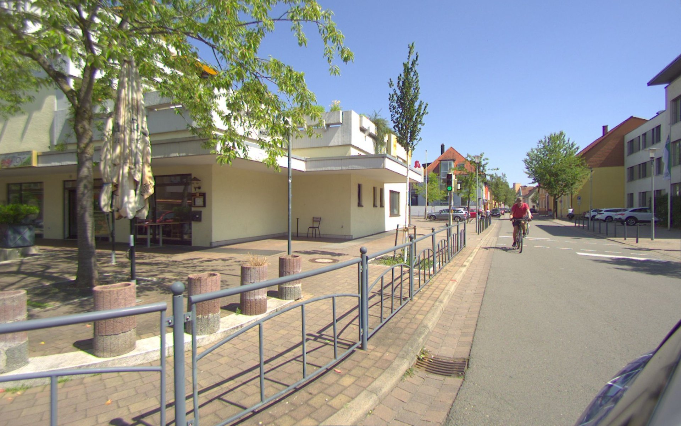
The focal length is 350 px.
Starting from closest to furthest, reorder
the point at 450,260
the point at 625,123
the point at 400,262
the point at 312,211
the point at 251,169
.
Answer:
the point at 400,262
the point at 450,260
the point at 251,169
the point at 312,211
the point at 625,123

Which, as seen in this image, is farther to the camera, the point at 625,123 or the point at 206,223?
the point at 625,123

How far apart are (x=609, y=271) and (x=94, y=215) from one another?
37.1 feet

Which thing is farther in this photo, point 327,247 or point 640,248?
point 640,248

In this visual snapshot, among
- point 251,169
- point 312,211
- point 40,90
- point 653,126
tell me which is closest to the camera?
point 40,90

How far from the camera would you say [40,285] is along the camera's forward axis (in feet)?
20.4

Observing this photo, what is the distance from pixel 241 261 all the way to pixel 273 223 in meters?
6.46

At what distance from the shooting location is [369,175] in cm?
1625

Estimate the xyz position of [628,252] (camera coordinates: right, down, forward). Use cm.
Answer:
(1036, 147, 1248)

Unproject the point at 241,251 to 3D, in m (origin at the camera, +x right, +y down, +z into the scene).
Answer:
(-2.80, 1.21, 10.47)

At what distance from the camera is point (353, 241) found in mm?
13488

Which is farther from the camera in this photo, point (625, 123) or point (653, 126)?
point (625, 123)

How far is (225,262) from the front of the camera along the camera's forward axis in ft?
28.1

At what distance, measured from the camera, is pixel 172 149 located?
9524 millimetres

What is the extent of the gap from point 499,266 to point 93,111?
9.38m

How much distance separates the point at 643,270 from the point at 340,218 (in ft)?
32.3

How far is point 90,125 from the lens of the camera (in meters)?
6.10

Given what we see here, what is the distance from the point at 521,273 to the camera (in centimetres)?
811

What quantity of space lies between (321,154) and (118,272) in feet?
31.6

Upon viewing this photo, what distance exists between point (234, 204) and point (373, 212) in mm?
7501

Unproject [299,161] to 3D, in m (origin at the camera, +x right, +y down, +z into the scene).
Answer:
(-1.33, -1.68, 12.92)

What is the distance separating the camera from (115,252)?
404 inches

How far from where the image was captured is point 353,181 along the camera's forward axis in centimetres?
1508
